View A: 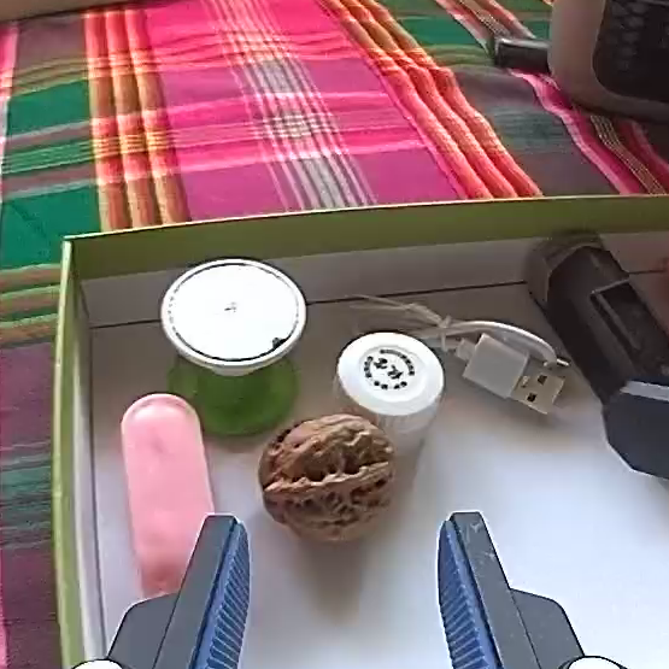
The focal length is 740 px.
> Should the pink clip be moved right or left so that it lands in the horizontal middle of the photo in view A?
right
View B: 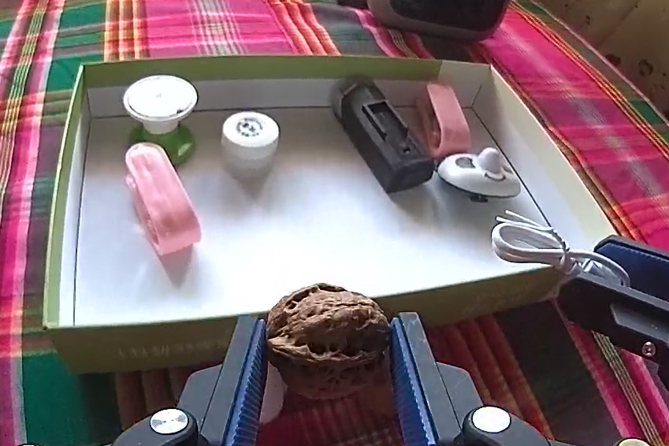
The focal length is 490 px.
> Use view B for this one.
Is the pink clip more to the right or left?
left
